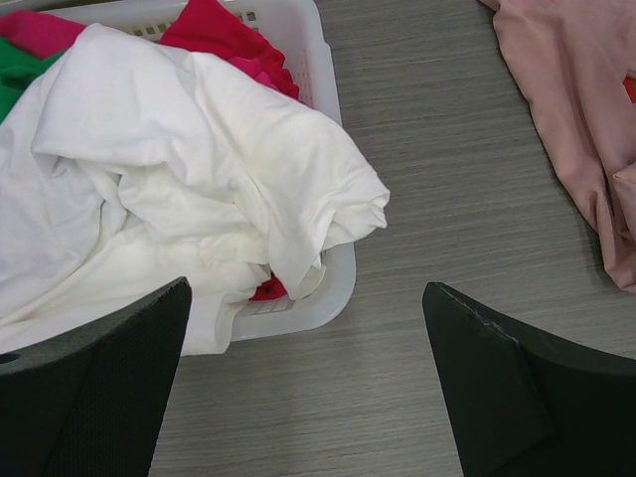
If I poke the white garment seen at (155, 168) on its right side, will it slide toward the centre of the photo? Return JSON. Answer: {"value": "no"}
To grab the white garment seen at (155, 168), should the gripper move toward the left or right side of the image? Return JSON. Answer: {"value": "left"}
